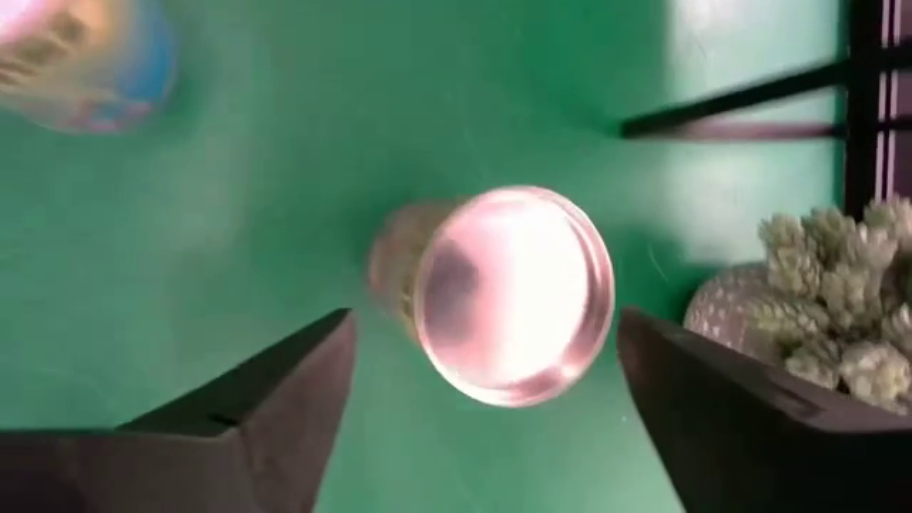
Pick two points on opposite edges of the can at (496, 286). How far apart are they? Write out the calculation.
Actual span ≈ 6.8 cm
Endpoints: (423, 349), (583, 214)
Apparent span = √((583 − 423)² + (349 − 214)²) = 209 px
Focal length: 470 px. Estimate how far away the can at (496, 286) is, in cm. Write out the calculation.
Depth = focal length × actual span ÷ apparent span = 470 × 6.8 ÷ 209 = 15.3 cm
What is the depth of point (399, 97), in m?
0.229
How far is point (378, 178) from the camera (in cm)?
23.0
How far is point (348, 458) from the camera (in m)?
0.239
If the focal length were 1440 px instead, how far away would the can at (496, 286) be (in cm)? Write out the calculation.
Depth = focal length × actual span ÷ apparent span = 1440 × 6.8 ÷ 209 = 46.9 cm
